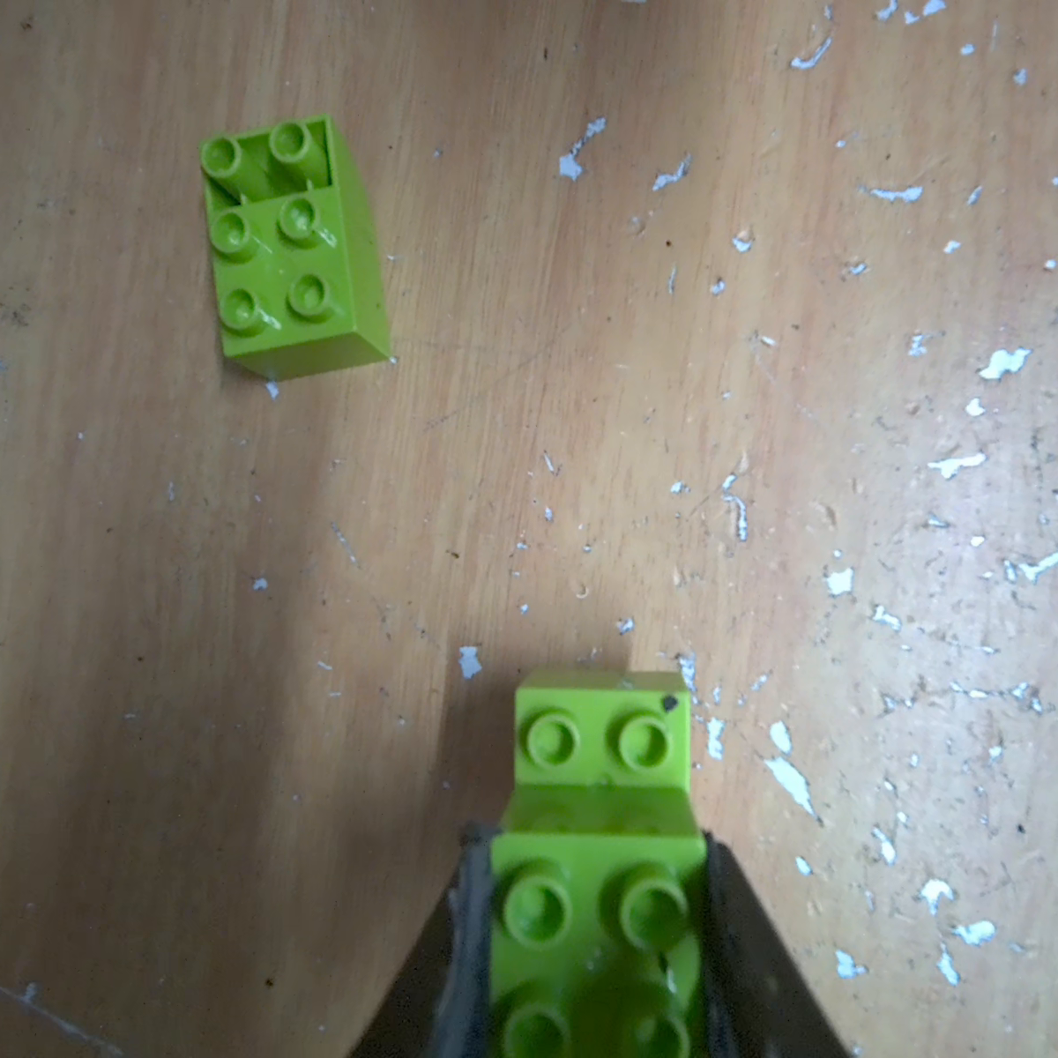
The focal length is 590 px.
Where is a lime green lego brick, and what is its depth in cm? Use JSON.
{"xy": [598, 725], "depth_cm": 9.7}
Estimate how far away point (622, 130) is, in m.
0.145
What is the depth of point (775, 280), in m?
0.142
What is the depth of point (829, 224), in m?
0.142
